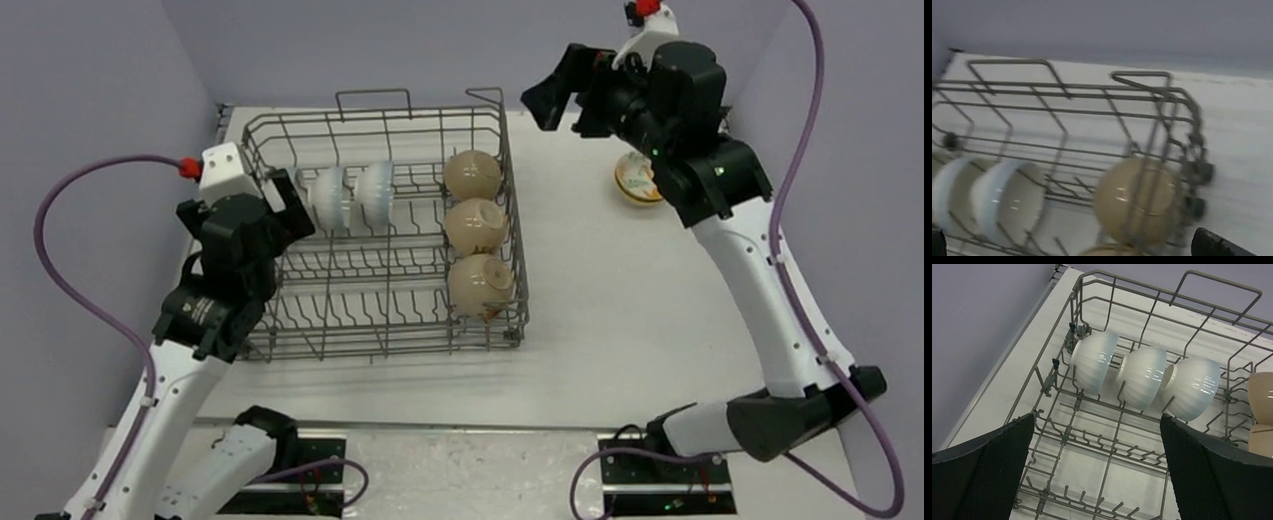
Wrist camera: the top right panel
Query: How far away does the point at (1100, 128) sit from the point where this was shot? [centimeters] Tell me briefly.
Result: The depth of the point at (1100, 128) is 67.3 cm.
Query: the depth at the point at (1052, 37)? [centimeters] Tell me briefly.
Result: Along the camera's viewing axis, the point at (1052, 37) is 75.9 cm out.
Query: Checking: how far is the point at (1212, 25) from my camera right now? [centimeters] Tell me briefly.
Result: Relative to the camera, the point at (1212, 25) sits at a depth of 59.9 cm.
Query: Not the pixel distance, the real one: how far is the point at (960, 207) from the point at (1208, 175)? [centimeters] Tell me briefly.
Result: The 3D distance between the point at (960, 207) and the point at (1208, 175) comes to 33.7 cm.
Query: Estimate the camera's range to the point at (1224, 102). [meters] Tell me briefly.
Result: The range from the camera to the point at (1224, 102) is 0.624 m.
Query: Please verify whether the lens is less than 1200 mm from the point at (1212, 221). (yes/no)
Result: Yes
